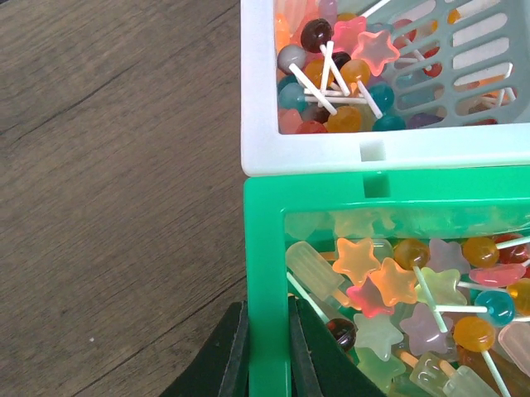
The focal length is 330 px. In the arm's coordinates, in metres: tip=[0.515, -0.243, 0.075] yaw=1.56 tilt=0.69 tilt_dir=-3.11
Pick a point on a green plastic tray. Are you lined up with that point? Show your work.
Green plastic tray: pixel (475, 202)
Going straight down, the gripper lands at: (270, 319)
Offset right in the picture ~ 0.055 m
Offset up in the picture ~ 0.030 m
Picture right, in the arm's axes = (cos(yaw), sin(yaw)) = (cos(1.56), sin(1.56)) = (0.011, 1.000)
Picture up, in the arm's axes = (-sin(yaw), cos(yaw)) = (-1.000, 0.011)
Move = offset right * picture right + offset up * picture up = 0.055 * (0.011, 1.000) + 0.030 * (-1.000, 0.011) = (-0.029, 0.055) m
Target = tip + move = (0.515, -0.243) + (-0.029, 0.055) = (0.486, -0.188) m
Length of the move = sqrt((-0.029)**2 + 0.055**2) = 0.062 m
Lined up (within 0.02 m)? 0.062 >= 0.02, so no
